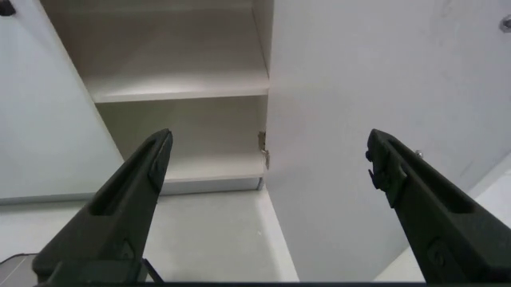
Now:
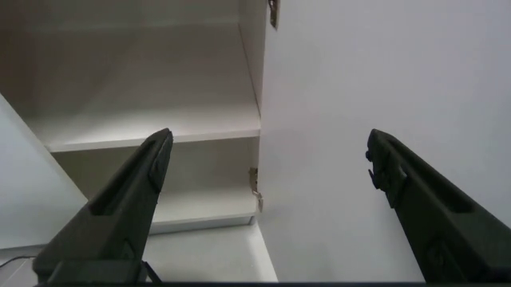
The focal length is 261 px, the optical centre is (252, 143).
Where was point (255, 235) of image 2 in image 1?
[264, 199]
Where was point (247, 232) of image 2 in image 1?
[256, 196]
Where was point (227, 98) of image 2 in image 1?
[240, 65]
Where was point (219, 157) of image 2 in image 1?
[230, 127]
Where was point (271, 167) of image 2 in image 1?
[276, 118]
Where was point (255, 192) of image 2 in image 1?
[263, 151]
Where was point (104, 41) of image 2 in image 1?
[135, 21]
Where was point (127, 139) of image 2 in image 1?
[157, 92]
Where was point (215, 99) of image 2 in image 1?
[231, 65]
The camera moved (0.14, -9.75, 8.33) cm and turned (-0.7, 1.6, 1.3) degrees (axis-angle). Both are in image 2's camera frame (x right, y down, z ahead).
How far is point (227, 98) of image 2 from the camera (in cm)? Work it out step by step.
Same point in image 1: (240, 65)
Lens distortion: small
Corrected for the turn = (240, 65) rotated by (0.7, -1.6, -1.3) degrees = (231, 62)
Disparity in y = 62 - 98 = -36 px
Pixels from centre = 62 - 143 = -81 px
Depth = (focal length × move down - pixels from centre × move ahead) / disparity = (261 × (-9.75) - (-81) × 8.33) / (-36) = (-2544.75 - (-674.73)) / (-36) = -1870.02 / (-36) = 51.9 cm
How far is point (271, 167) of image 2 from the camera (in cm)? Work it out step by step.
Same point in image 1: (276, 118)
Lens distortion: small
Corrected for the turn = (276, 118) rotated by (0.7, -1.6, -1.3) degrees = (268, 114)
Disparity in y = 114 - 167 = -53 px
Pixels from centre = 114 - 143 = -29 px
Depth = (focal length × move down - pixels from centre × move ahead) / disparity = (261 × (-9.75) - (-29) × 8.33) / (-53) = (-2544.75 - (-241.57)) / (-53) = -2303.18 / (-53) = 43.5 cm
